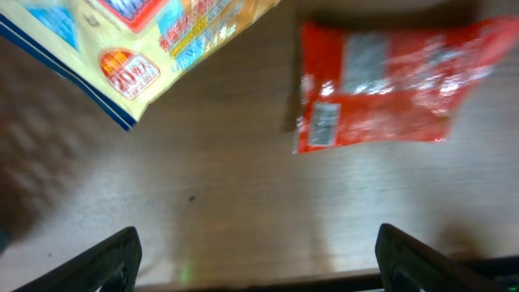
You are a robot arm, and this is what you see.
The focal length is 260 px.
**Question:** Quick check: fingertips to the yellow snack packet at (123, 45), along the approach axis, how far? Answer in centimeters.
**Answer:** That'd be 11.9 centimeters.

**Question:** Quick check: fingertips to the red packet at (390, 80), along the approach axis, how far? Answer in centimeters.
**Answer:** That'd be 13.8 centimeters.

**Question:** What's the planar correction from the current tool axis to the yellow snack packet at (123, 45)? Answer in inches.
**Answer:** You'd move 3.6 inches left and 2.2 inches up.

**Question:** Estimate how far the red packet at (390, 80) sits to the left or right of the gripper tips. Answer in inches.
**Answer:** From here, 4.1 inches right.

